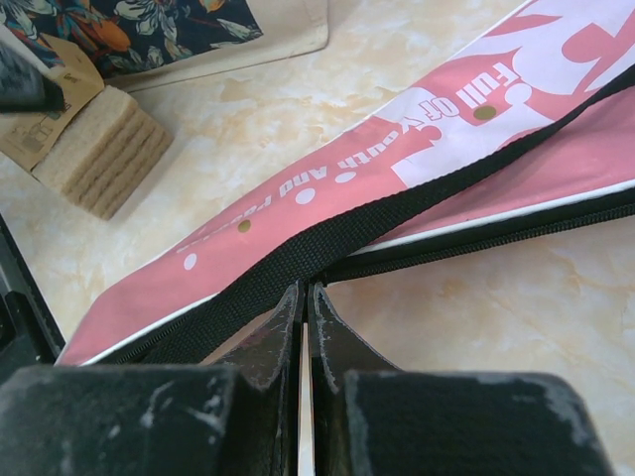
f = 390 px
Measured from the camera, the spot at column 225, row 119 sits behind the spot at column 331, row 167 by 0.11 metres.
Between the spot at column 506, row 165 and the spot at column 125, row 259, the one that comes first in depth is the spot at column 506, row 165.
Between the spot at column 62, row 162 and the spot at column 560, row 240, the one more in the foreground is the spot at column 560, row 240.
The distance from the camera to the spot at column 615, row 128 is 0.18 metres.
